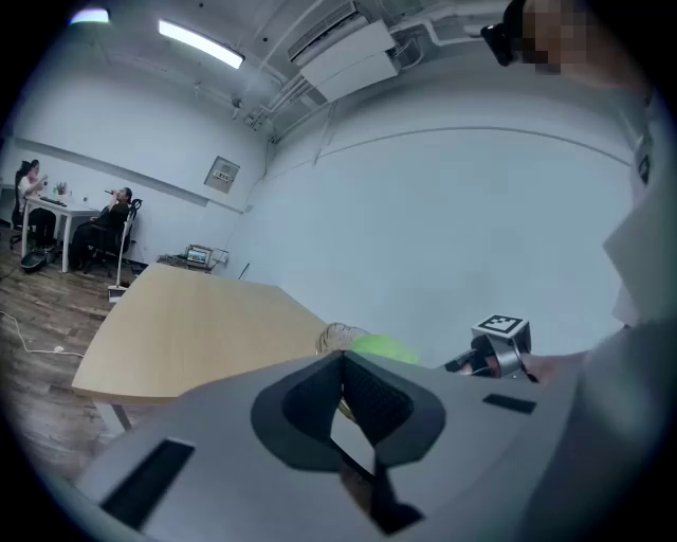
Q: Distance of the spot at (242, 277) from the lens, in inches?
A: Estimated at 82.2 in.
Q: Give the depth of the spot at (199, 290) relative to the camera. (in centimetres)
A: Close to 68.5 cm.
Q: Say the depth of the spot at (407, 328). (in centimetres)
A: 67.9 cm from the camera.
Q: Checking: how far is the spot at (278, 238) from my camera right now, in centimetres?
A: Depth: 161.4 cm.
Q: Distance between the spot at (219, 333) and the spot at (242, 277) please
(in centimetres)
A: It's about 189.2 cm.
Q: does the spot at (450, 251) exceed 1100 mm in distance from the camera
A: No
